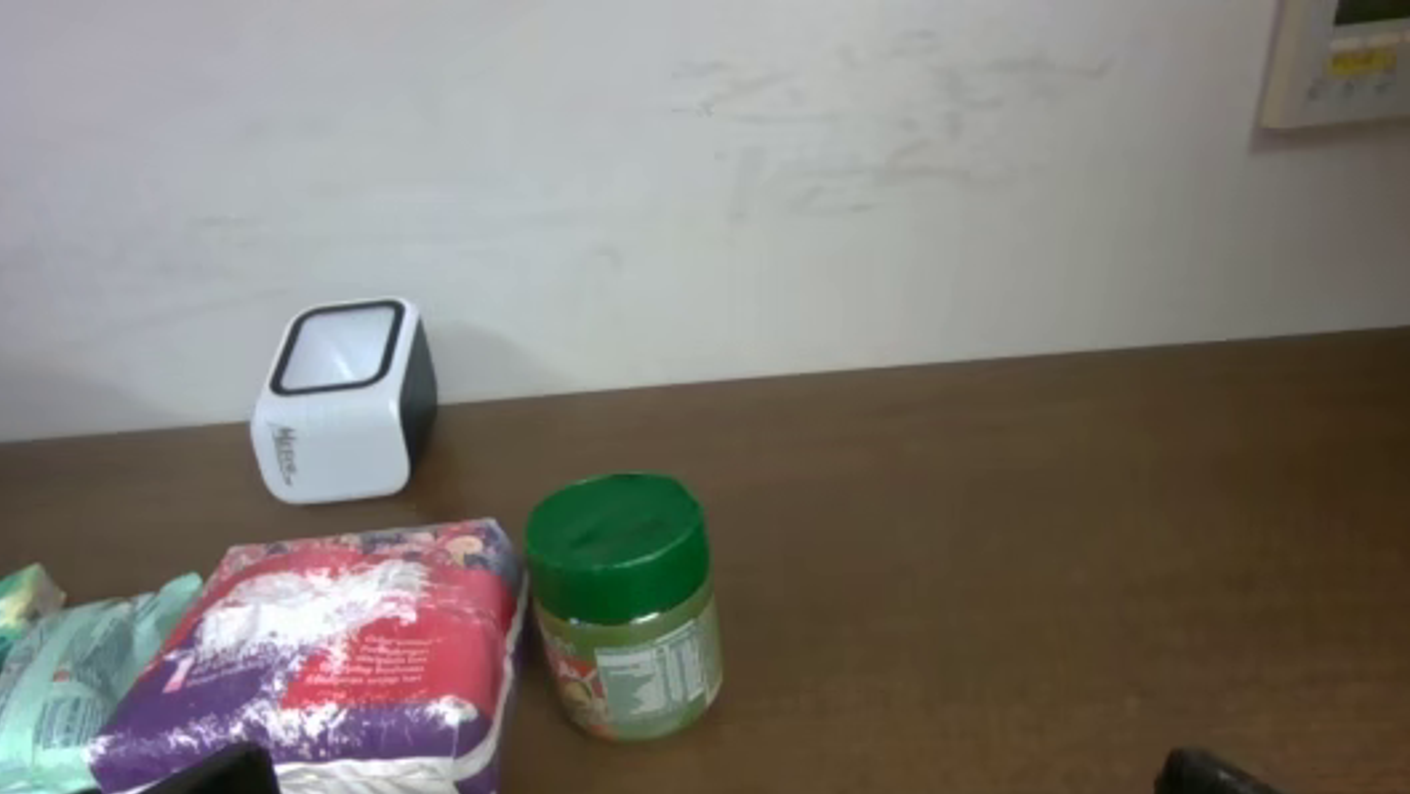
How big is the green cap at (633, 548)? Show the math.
Real size ≈ 6.4 cm
Endpoints: (526, 548), (707, 548)
Size in pixels = 707 − 526 = 181 px
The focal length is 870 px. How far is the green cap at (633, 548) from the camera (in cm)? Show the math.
Depth = focal length × real size / size in pixels = 870 × 6.4 / 181 = 30.8 cm
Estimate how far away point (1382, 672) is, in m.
0.33
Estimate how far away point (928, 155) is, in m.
0.55
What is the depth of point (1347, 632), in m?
0.35
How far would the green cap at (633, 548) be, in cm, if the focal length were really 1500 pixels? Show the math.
Depth = focal length × real size / size in pixels = 1500 × 6.4 / 181 = 53.0 cm
